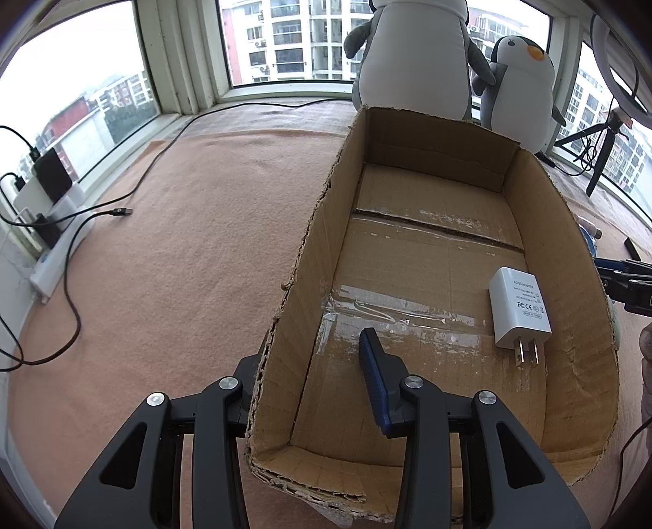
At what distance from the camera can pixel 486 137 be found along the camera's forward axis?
0.17 metres

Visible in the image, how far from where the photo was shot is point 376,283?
6.07 inches

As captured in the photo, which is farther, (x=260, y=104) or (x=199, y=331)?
(x=260, y=104)

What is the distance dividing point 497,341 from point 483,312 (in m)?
0.03

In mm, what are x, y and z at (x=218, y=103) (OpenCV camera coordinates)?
(-219, -355, 413)

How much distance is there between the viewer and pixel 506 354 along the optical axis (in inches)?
4.63

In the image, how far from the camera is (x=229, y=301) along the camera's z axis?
0.501 feet

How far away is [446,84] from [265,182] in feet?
0.89

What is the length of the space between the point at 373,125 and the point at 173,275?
0.705ft

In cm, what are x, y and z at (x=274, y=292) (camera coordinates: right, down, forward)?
(-3.0, 1.3, 15.6)

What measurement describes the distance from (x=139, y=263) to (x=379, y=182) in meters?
0.22

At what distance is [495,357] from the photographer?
118 mm

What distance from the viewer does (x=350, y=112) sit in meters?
0.34

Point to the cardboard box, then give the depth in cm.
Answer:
[310,261], 10.3 cm

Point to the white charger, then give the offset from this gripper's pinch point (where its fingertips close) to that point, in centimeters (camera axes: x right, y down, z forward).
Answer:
[520, 311], offset (11.2, -1.2, -2.3)

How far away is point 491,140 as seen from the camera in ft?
0.57

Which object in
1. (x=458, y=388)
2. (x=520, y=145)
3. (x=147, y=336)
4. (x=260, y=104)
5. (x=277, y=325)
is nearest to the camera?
(x=277, y=325)

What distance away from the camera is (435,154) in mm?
205

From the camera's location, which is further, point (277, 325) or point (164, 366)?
point (164, 366)
